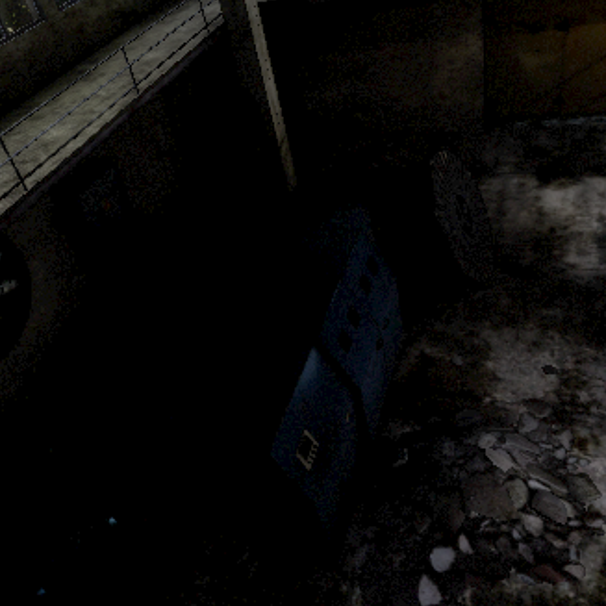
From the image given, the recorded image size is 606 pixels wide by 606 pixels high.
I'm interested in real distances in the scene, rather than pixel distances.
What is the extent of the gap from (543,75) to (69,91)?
9.47m

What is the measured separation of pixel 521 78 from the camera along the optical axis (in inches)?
508

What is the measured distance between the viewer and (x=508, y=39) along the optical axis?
1244cm

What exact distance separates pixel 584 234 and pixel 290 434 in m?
6.58

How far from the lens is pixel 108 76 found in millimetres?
8845

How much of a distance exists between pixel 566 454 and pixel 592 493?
1.62 ft

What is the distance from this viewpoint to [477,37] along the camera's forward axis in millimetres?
12259

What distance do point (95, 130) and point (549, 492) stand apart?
654 centimetres

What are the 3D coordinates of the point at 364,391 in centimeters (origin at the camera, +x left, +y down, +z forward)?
(-64, 101, 736)

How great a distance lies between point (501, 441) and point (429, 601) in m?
1.94

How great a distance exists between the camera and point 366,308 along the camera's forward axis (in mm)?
7778

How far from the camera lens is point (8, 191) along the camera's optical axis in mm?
5843

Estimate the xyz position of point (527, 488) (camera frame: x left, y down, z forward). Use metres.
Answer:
(-2.21, 1.87, 6.84)

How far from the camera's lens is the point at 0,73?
8.34 meters

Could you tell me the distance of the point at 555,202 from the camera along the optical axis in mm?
11048

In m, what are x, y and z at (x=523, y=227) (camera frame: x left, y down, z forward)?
(-3.56, -1.34, 10.70)

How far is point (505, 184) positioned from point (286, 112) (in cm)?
553

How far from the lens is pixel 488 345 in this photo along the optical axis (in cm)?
884
